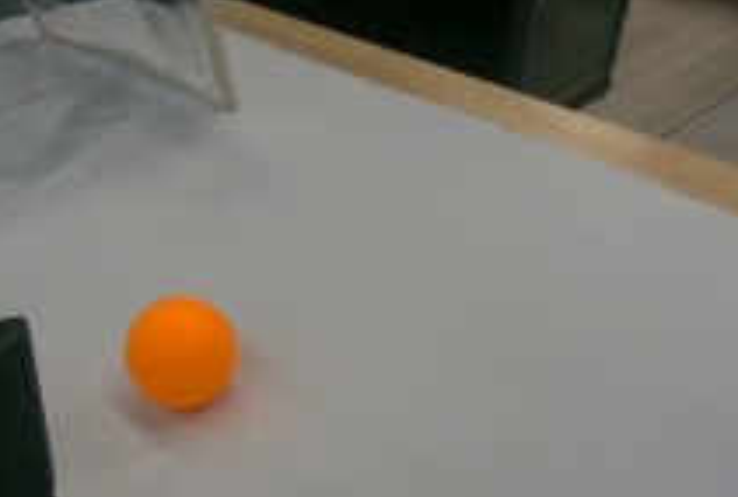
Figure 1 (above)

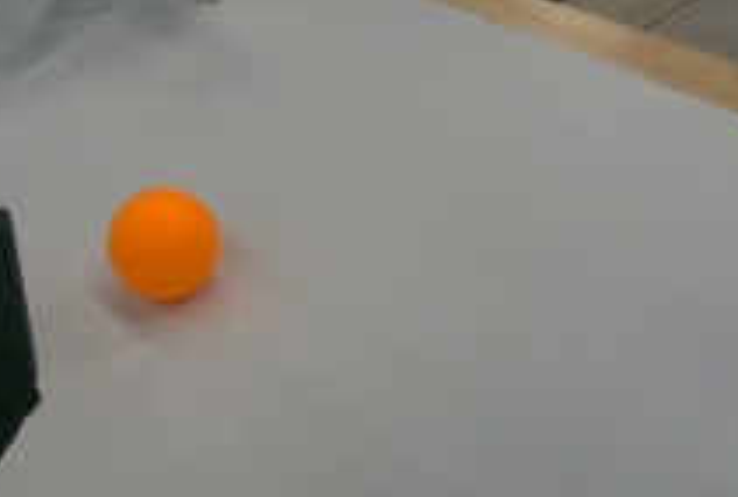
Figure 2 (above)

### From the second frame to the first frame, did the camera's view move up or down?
up

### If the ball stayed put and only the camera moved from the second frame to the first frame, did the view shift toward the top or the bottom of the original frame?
the top

